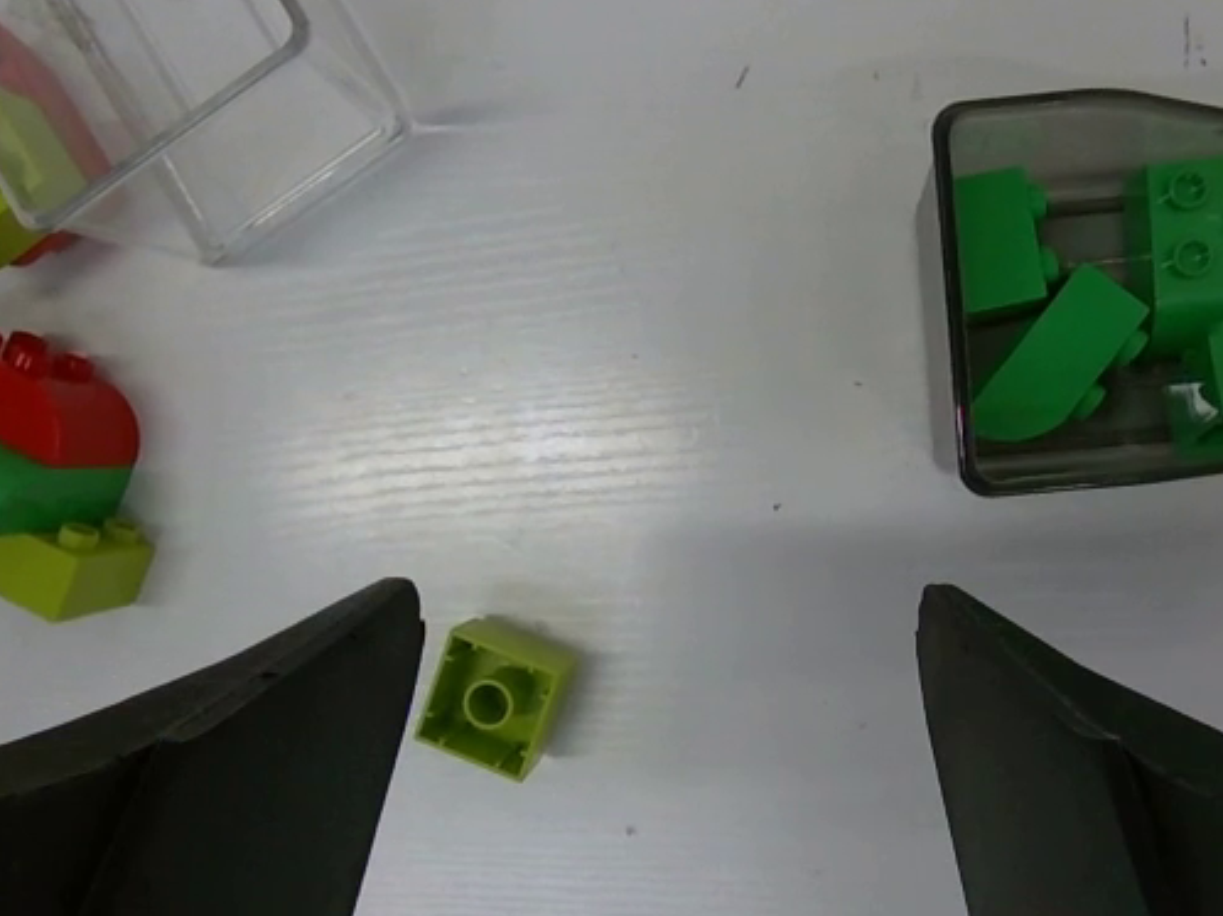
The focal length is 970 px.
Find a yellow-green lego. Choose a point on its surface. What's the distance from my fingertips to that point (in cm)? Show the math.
Where the fingertips would meet: pixel (664, 605), depth ≈ 14.9 cm
Yellow-green lego: pixel (72, 573), depth ≈ 25.2 cm
Ahead = object depth − fingertip depth = 25.2 − 14.9 = 10.3 cm
Right of the fingertips ≈ -16.0 cm
Down from the fingertips ≈ 0.5 cm
Straight-line distance = √(ahead² + right² + down²) = √(10.3² + (-16.0)² + 0.5²) = 19.0 cm
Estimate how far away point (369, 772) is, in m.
0.129
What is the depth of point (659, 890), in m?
0.270
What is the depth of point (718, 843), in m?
0.268
